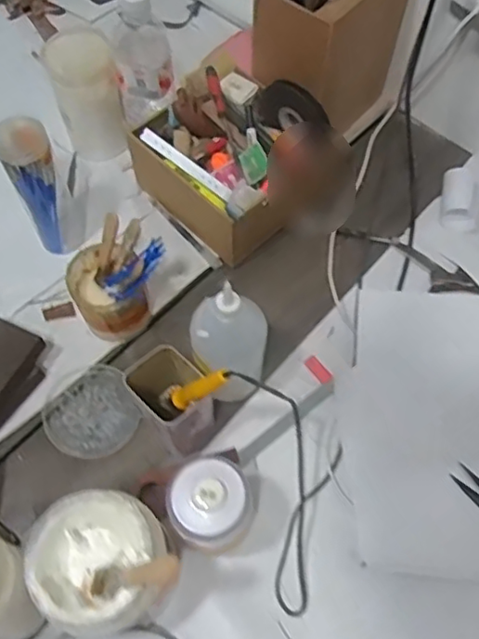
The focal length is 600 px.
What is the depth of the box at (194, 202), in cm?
77.8
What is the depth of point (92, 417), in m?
0.673
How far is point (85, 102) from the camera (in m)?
0.757
